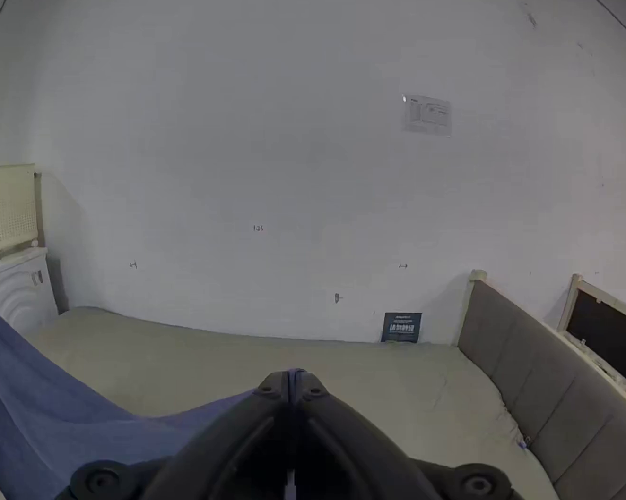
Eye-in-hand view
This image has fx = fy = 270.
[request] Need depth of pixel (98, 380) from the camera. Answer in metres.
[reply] 0.640 m.
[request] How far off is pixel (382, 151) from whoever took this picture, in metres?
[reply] 0.989 m.
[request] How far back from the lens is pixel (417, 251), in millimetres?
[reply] 1069 mm.
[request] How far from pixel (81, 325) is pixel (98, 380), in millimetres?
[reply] 492 mm.
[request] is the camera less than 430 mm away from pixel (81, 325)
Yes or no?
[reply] No.
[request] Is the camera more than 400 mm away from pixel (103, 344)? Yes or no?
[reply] Yes.
